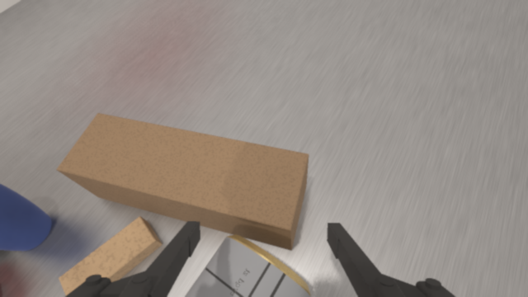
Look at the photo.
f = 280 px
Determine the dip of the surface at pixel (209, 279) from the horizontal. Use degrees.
37°

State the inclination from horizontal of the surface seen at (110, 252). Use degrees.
0°

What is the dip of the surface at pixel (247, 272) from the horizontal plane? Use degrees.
3°

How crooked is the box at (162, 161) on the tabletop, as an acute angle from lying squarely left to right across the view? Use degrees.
16°

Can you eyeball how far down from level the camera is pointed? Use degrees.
58°

